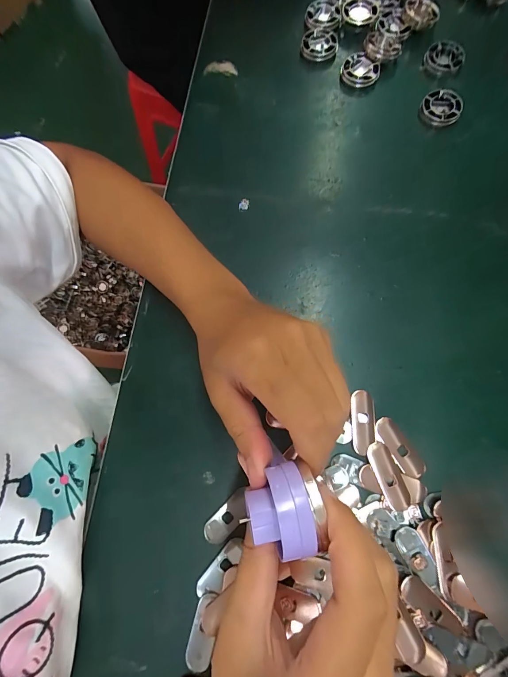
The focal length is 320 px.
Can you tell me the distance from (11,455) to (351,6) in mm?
544

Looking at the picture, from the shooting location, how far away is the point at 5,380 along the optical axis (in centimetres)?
20.7

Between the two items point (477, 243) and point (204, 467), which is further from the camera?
point (477, 243)

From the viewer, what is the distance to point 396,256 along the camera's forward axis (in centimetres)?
29.7

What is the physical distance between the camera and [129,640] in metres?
0.241

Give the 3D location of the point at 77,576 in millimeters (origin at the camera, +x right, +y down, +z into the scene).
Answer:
(-130, 176, 238)

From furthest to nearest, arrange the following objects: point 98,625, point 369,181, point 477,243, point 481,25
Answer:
point 481,25, point 369,181, point 477,243, point 98,625

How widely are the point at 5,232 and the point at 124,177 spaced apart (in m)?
0.114

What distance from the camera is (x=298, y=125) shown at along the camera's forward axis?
34.8cm

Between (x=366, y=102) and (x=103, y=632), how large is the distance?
544 millimetres

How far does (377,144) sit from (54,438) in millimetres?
409

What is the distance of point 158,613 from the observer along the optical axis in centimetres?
24.2

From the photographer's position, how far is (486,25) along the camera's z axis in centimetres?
37.8

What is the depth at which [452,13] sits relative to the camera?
39.4 centimetres

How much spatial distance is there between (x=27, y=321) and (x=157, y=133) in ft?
2.750

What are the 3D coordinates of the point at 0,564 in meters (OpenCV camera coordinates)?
(-0.155, 0.139, 0.198)

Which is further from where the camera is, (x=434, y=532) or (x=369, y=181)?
(x=369, y=181)

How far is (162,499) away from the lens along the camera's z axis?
0.261 meters

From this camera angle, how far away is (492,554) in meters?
0.241

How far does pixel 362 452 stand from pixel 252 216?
9.40 inches

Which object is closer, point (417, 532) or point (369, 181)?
point (417, 532)

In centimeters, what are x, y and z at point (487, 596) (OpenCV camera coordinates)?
(16.5, 18.2, 22.7)

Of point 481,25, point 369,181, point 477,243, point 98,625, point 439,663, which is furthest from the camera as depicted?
point 481,25
